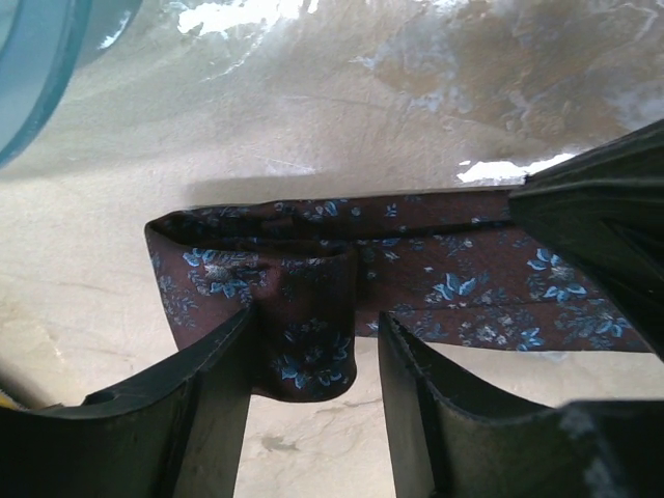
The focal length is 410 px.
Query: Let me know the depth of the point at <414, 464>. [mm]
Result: The distance between the lens and the point at <414, 464> is 82 mm.
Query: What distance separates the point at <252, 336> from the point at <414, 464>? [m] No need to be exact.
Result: The actual distance between the point at <252, 336> and the point at <414, 464> is close to 0.07 m.
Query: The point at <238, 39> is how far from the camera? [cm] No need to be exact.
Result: The distance from the camera to the point at <238, 39> is 14 cm.
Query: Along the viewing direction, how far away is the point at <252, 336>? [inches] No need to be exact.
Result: The point at <252, 336> sits 5 in from the camera.
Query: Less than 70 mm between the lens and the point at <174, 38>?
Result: no
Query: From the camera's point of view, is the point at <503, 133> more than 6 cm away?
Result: yes
